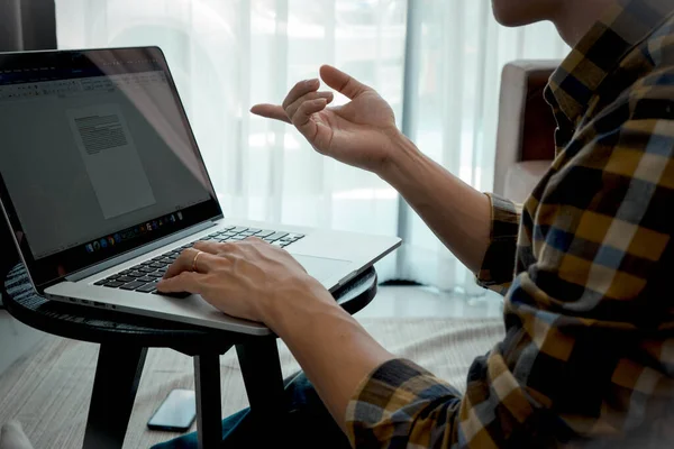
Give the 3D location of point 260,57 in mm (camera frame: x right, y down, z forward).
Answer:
(-214, -464, 2221)

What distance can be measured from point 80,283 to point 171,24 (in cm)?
141

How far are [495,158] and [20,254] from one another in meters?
1.53

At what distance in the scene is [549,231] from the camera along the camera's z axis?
21.9 inches

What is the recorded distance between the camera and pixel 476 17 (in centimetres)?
224

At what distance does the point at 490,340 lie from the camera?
201 centimetres

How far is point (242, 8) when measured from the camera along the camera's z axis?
84.4 inches

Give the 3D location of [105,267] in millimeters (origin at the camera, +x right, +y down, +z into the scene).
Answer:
(-269, 50, 926)

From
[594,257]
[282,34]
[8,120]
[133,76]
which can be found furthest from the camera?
[282,34]

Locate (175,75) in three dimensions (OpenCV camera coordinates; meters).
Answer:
(-0.44, -0.41, 2.19)

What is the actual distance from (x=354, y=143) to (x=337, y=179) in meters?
1.34

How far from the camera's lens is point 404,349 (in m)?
1.93

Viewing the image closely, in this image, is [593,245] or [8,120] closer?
[593,245]

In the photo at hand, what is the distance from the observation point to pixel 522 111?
203 centimetres

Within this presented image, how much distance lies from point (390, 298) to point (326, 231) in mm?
1256

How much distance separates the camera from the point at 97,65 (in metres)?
1.01

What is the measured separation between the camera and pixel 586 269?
20.8 inches

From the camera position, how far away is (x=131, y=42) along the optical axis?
2.14 meters

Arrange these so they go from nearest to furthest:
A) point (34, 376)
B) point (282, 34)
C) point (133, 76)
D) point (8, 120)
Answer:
point (8, 120) → point (133, 76) → point (34, 376) → point (282, 34)

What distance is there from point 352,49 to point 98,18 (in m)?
0.69

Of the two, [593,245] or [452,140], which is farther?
[452,140]

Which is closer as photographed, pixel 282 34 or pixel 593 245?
pixel 593 245

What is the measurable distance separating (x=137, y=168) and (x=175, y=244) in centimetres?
11
